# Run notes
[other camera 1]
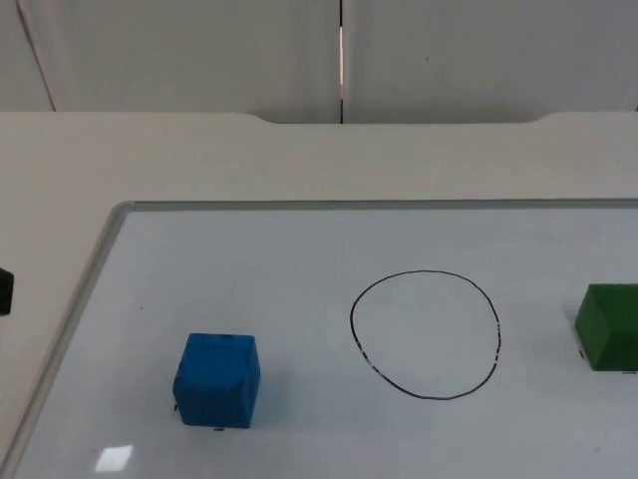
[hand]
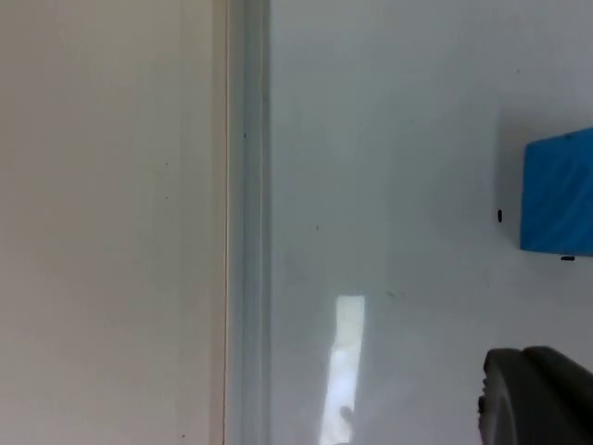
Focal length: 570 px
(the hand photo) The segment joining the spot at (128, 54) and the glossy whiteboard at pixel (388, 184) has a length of 120 mm.
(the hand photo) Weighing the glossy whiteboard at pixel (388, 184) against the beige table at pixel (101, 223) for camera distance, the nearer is the beige table.
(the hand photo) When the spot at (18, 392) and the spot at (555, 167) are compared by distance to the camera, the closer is the spot at (18, 392).
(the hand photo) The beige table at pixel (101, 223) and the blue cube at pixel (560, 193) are 186 mm apart.
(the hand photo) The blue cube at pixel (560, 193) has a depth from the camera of 239 mm.
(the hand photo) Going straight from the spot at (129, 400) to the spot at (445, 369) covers 133 mm.
